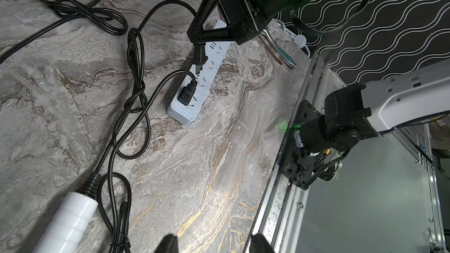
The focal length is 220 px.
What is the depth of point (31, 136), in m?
0.25
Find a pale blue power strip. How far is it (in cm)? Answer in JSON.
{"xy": [182, 113], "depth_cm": 32.7}
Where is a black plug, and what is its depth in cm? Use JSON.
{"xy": [186, 94], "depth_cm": 32.6}
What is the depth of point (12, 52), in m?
0.26
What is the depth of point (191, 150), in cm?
34.3
